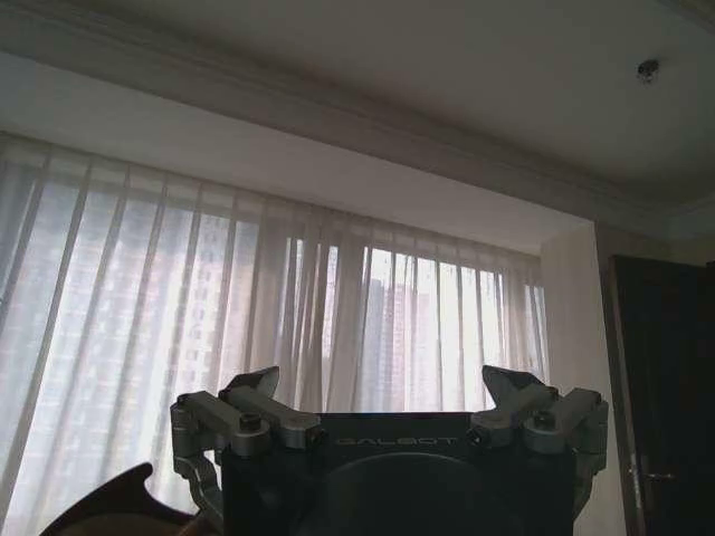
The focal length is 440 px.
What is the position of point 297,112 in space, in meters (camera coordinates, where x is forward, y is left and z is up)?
(1.863, 0.263, 0.679)

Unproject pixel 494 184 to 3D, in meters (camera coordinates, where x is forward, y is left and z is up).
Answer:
(2.229, -0.682, 0.444)

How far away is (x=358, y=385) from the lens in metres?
2.65

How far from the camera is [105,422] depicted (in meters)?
2.07

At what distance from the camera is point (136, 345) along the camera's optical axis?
7.220ft

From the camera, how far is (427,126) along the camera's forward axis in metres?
2.08

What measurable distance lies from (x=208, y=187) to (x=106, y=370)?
3.657 ft

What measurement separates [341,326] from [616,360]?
1.50 m

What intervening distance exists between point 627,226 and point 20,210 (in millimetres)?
3277

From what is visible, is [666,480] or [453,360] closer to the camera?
[666,480]

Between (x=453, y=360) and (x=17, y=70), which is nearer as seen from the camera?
(x=17, y=70)

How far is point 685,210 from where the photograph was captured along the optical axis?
8.876ft

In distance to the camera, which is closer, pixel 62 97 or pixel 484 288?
pixel 62 97

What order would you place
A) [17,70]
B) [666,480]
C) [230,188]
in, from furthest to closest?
[230,188] → [666,480] → [17,70]

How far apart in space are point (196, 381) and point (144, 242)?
2.570ft

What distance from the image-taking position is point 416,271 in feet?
9.89

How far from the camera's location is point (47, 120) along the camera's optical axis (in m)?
1.90

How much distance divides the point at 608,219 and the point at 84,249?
2.85 m

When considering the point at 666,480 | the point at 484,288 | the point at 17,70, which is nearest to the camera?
the point at 17,70

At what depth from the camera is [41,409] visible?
6.498 ft

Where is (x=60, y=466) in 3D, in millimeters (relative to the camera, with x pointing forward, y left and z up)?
(1960, 1344, -873)

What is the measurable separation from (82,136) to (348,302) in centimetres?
163.5

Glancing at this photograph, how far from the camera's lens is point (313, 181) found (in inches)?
90.29
